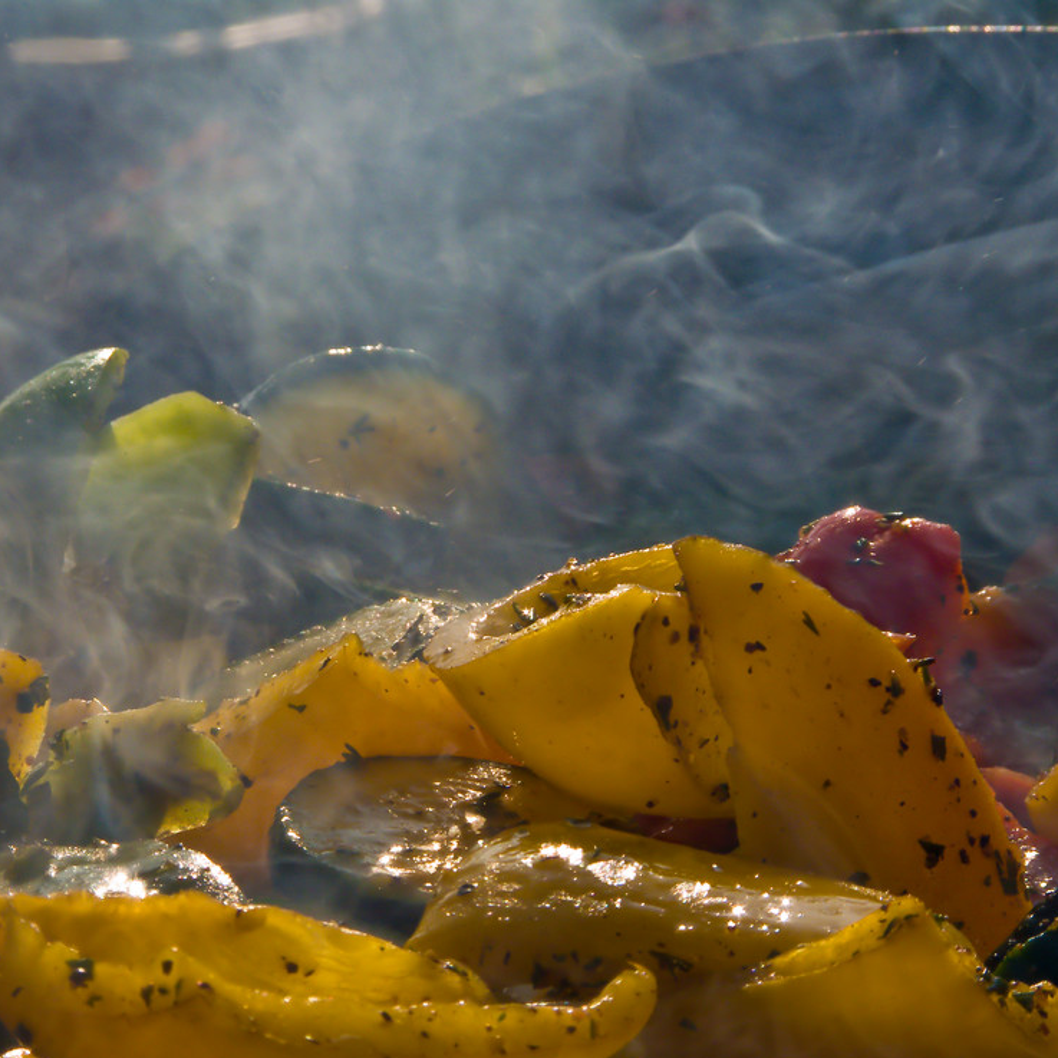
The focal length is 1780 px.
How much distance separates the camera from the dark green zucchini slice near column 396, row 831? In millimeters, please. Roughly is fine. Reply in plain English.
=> Looks like 220 millimetres.
